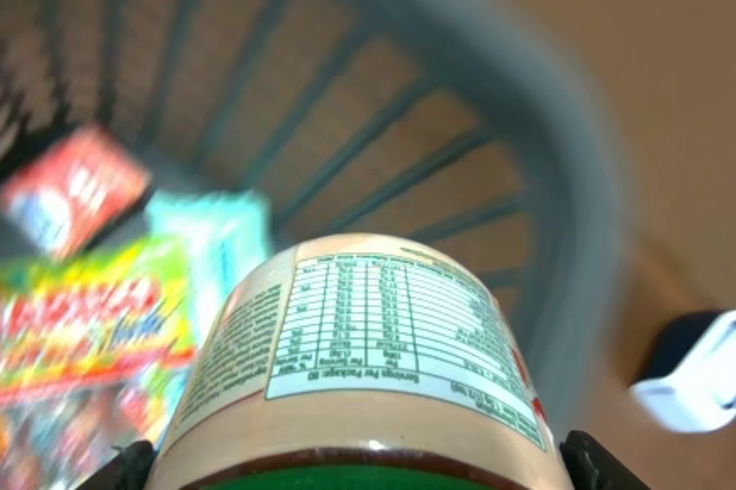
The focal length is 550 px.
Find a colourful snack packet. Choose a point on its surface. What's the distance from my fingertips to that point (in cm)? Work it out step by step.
Where the fingertips would meet: at (356, 469), depth ~ 9.5 cm
Colourful snack packet: at (82, 185), depth ~ 34.6 cm
Forward = object depth - fingertip depth = 34.6 - 9.5 = 25.1 cm
Right of the fingertips ~ -17.6 cm
Down from the fingertips ~ -9.0 cm
Total distance = sqrt(forward**2 + right**2 + down**2) = sqrt(25.1**2 + (-17.6)**2 + (-9.0)**2) = 31.9 cm
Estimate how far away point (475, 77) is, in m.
0.23
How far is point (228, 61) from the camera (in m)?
0.28
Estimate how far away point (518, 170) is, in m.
0.24
